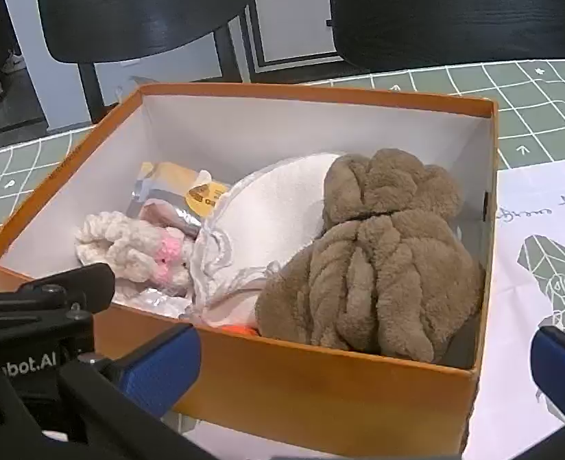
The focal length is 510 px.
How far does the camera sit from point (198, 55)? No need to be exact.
193 centimetres
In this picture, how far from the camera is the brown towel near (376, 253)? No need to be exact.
24 centimetres
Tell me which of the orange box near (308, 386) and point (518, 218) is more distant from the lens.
point (518, 218)
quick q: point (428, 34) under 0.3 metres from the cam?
nope
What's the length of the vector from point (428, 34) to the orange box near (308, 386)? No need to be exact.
58 centimetres
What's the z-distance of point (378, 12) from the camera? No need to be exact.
66 centimetres
